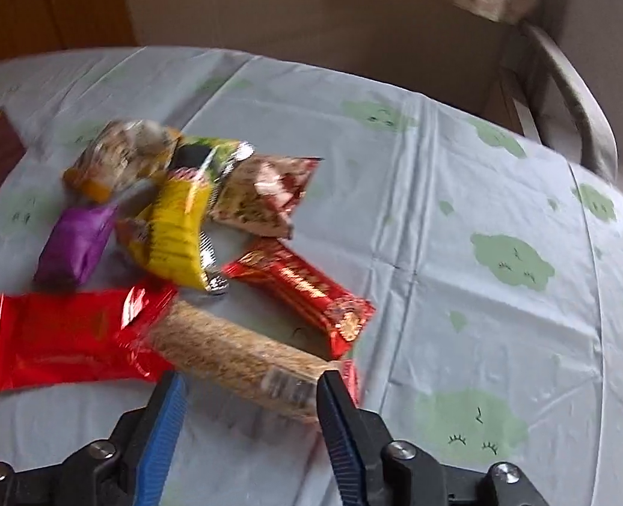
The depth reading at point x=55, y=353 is 0.151 m.
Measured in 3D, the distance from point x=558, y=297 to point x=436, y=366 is 0.119 m.
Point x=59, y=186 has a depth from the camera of 0.241 m.
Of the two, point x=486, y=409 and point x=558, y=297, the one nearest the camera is point x=486, y=409.
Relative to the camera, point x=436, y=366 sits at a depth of 0.187 m.
